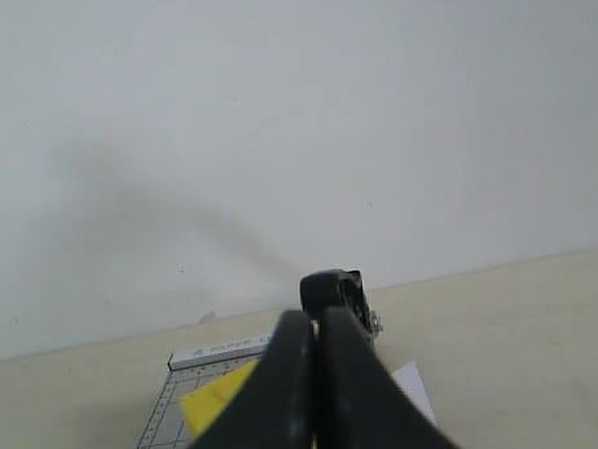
* **farther target (the spot at pixel <368, 448>, the spot at pixel <247, 22>):** The spot at pixel <247, 22>
* **farther target (the spot at pixel <149, 296>, the spot at pixel <290, 64>):** The spot at pixel <149, 296>
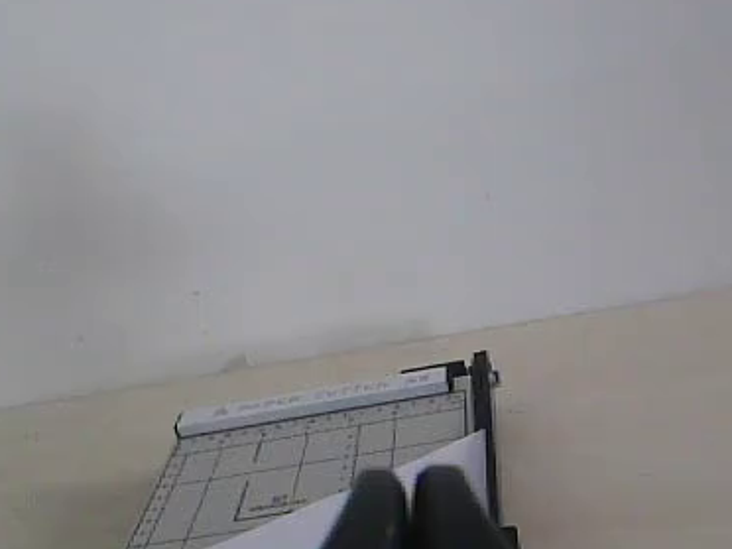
* **farther target (the spot at pixel <71, 384>, the spot at pixel <540, 71>):** The spot at pixel <71, 384>
* **farther target (the spot at pixel <26, 398>, the spot at pixel <205, 457>):** The spot at pixel <26, 398>
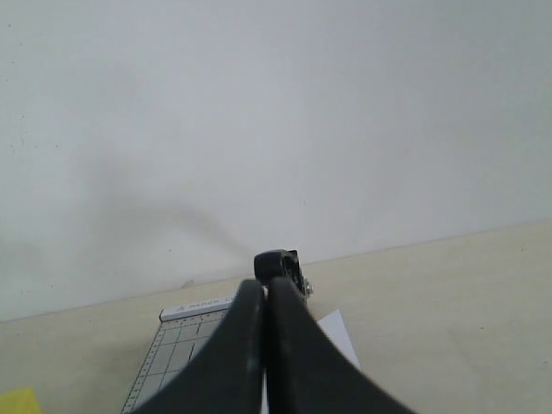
* **farther target (the spot at pixel <124, 358>, the spot at pixel <64, 276>):** The spot at pixel <64, 276>
* **farther target (the spot at pixel <17, 58>, the spot at pixel <386, 388>):** The spot at pixel <17, 58>
